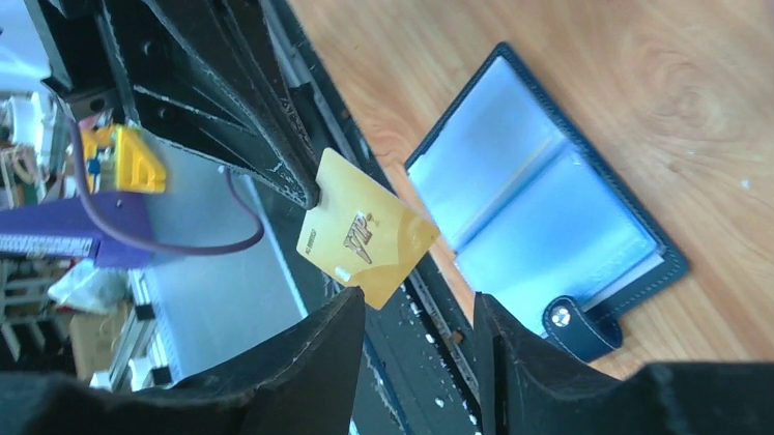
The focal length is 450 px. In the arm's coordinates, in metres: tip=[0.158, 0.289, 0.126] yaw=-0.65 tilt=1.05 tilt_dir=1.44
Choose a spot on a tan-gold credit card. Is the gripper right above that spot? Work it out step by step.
Tan-gold credit card: at (367, 238)
Spot straight below the gripper: (558, 276)
Offset right in the picture: about -0.044 m
Offset up in the picture: about 0.020 m
Picture right, in the arm's axes = (cos(yaw), sin(yaw)) = (cos(-0.65), sin(-0.65)) = (0.796, -0.605)
Picture up, in the arm's axes = (-sin(yaw), cos(yaw)) = (0.605, 0.796)
Move = offset right * picture right + offset up * picture up = -0.044 * (0.796, -0.605) + 0.020 * (0.605, 0.796) = (-0.023, 0.043) m
New position = tip + move = (0.158, 0.289) + (-0.023, 0.043) = (0.135, 0.332) m
Length of the move = sqrt((-0.023)^2 + 0.043^2) = 0.049 m
Lined up (within 0.02 m)? 0.049 >= 0.02, so no
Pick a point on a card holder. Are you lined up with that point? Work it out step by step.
Card holder: at (553, 235)
Spot straight below the gripper: (558, 276)
Offset right in the picture: about -0.002 m
Offset up in the picture: about 0.021 m
Picture right, in the arm's axes = (cos(yaw), sin(yaw)) = (cos(-0.65), sin(-0.65)) = (0.796, -0.605)
Picture up, in the arm's axes = (-sin(yaw), cos(yaw)) = (0.605, 0.796)
Move = offset right * picture right + offset up * picture up = -0.002 * (0.796, -0.605) + 0.021 * (0.605, 0.796) = (0.011, 0.018) m
New position = tip + move = (0.158, 0.289) + (0.011, 0.018) = (0.169, 0.307) m
Length of the move = sqrt(0.011^2 + 0.018^2) = 0.021 m
Lined up (within 0.02 m)? 0.021 >= 0.02, so no
